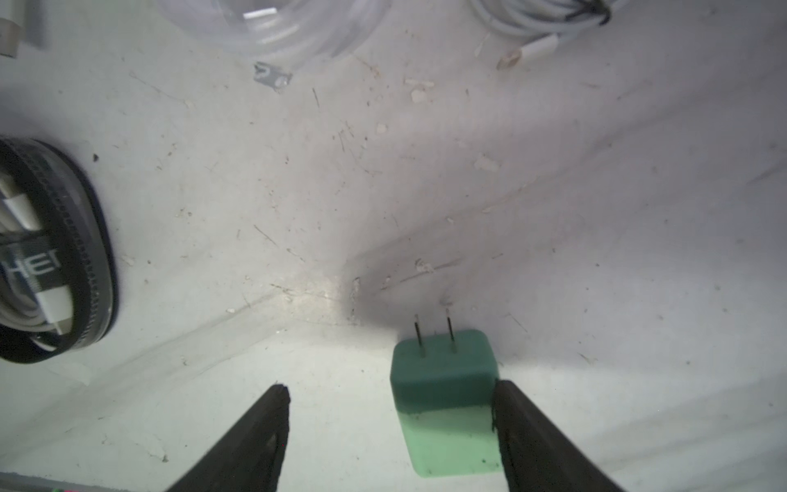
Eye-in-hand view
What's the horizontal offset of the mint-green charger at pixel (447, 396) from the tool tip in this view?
right by 21 mm

